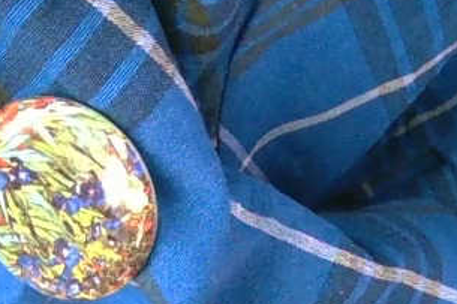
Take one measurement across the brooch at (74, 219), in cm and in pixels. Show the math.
Actual size ≈ 4.2 cm
Endpoints: (11, 104), (114, 292)
Apparent size = √((114 − 11)² + (292 − 104)²) = 214 px
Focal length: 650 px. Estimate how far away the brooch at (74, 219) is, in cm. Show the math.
Depth = focal length × actual size / apparent size = 650 × 4.2 / 214 = 12.8 cm
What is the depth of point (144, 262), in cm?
12.9
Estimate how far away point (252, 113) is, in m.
0.177
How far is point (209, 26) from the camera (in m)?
0.132
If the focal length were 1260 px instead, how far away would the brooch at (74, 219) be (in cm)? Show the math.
Depth = focal length × actual size / apparent size = 1260 × 4.2 / 214 = 24.7 cm
